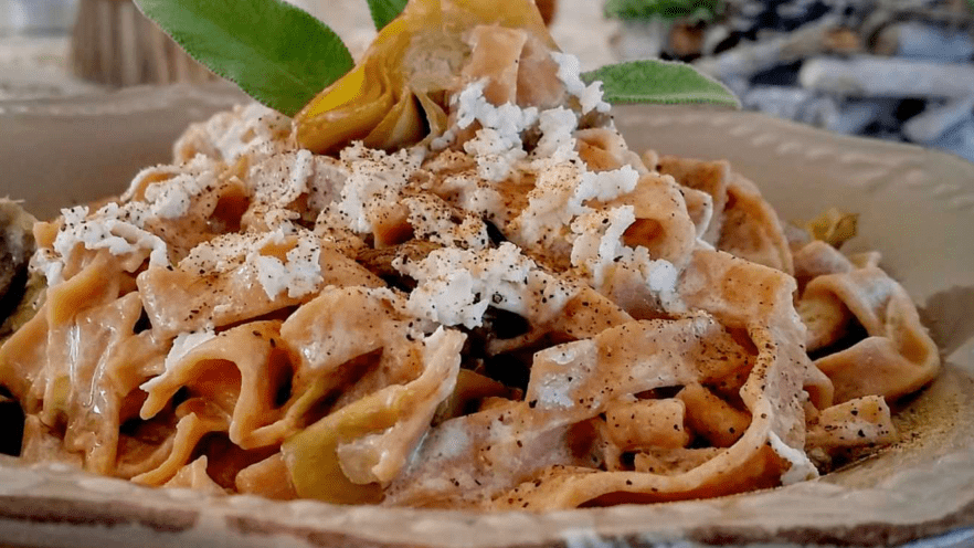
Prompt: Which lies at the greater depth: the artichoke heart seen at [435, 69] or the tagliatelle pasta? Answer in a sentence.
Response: Between the tagliatelle pasta and the artichoke heart seen at [435, 69], the one that lies farther from the camera is the artichoke heart.

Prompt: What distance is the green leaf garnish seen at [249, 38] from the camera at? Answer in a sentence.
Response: The green leaf garnish seen at [249, 38] lies at roughly 29 cm from the camera.

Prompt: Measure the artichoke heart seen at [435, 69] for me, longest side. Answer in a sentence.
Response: The longest side of the artichoke heart seen at [435, 69] is approximately 5 cm.

